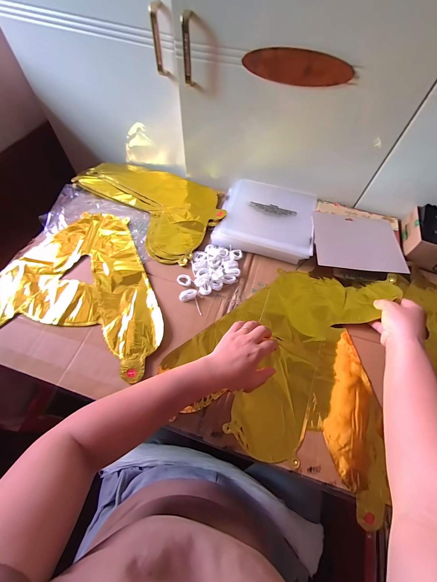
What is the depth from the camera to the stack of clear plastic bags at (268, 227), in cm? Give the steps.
Edges: (213, 228), (312, 252)
Actual size parallel to the image plane ≈ 24.7 cm
Apparent size = √((312 − 213)² + (252 − 228)²) = 102 px
Focal length ≈ 240 px
Depth = focal length × actual size ÷ apparent size = 240 × 24.7 ÷ 102 = 58.1 cm
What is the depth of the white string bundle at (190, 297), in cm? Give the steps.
Edges: (178, 297), (202, 314)
Actual size parallel to the image plane ≈ 5.8 cm
Apparent size = √((202 − 178)² + (314 − 297)²) = 29 px
Depth = focal length × actual size ÷ apparent size = 240 × 5.8 ÷ 29 = 48.0 cm
